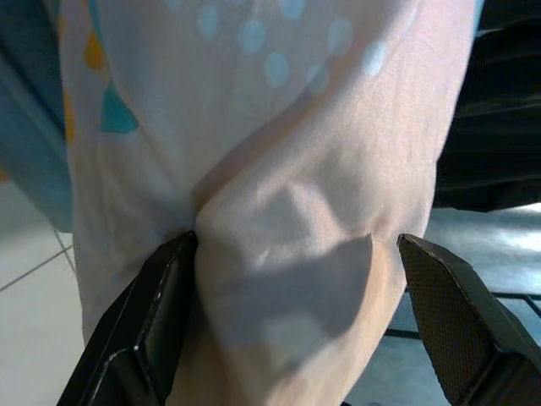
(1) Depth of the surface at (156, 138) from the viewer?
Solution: Around 8.3cm.
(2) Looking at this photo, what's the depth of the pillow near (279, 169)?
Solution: Around 8.6cm.
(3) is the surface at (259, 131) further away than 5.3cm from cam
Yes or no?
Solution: Yes.
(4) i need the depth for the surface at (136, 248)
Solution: Around 9.7cm.
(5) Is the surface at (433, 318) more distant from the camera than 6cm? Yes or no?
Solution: Yes.
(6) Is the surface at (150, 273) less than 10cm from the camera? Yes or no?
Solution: Yes.
